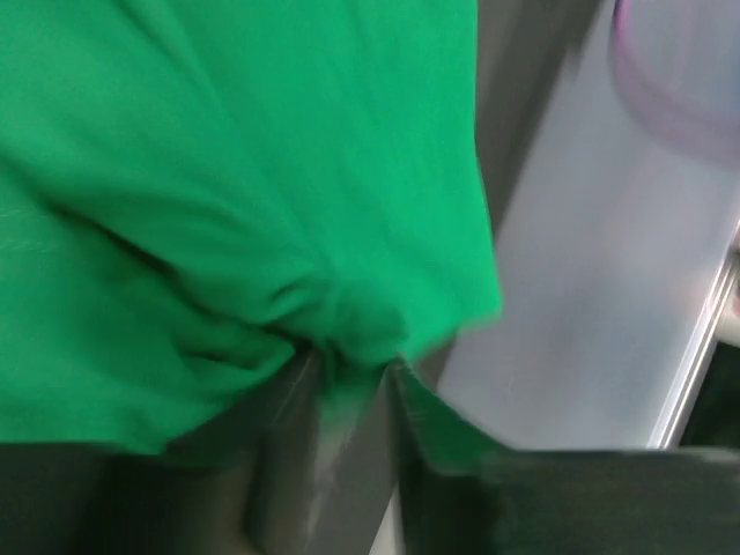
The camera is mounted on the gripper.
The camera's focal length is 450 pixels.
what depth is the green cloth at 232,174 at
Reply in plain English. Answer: It's roughly 137 mm from the lens.
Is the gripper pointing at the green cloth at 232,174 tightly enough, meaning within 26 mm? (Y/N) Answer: N.
